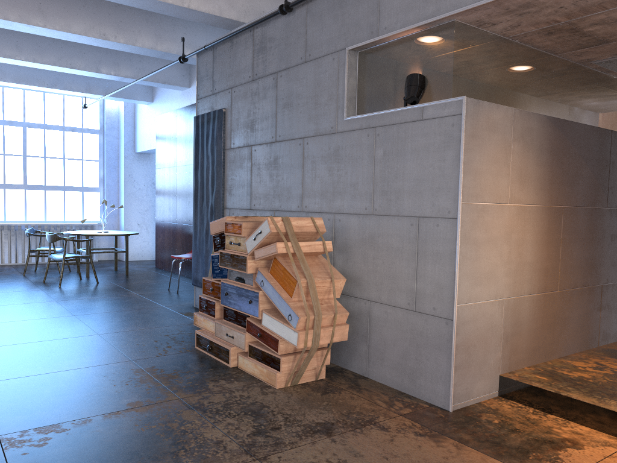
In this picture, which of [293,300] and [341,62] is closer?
[293,300]

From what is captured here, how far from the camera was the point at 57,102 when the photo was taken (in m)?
11.7

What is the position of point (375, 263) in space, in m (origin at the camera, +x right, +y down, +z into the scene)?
(0.35, 0.16, 4.27)

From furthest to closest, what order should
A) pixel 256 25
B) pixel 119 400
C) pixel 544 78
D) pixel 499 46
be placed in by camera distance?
pixel 256 25 → pixel 544 78 → pixel 499 46 → pixel 119 400

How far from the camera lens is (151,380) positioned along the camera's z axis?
4.16 m

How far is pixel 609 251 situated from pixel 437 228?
7.16ft

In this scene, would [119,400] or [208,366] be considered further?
[208,366]

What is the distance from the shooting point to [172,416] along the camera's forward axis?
348 cm

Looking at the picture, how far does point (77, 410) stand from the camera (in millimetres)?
3537

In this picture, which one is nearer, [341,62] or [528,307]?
[528,307]

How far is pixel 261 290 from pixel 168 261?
689 cm

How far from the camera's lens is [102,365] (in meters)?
4.52

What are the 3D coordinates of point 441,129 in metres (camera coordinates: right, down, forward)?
(0.76, -0.79, 3.70)

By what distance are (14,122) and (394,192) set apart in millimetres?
10337

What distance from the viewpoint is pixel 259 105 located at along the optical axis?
5672 mm

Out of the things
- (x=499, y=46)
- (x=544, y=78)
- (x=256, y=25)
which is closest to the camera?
(x=499, y=46)

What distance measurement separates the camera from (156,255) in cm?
1121

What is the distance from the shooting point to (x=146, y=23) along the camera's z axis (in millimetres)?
7221

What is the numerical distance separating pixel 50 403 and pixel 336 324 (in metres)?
2.06

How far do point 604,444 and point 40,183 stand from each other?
38.8 ft

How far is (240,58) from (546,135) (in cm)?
349

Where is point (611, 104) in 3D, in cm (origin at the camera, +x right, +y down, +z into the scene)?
(270, -134, 515)

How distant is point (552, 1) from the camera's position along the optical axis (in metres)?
3.36
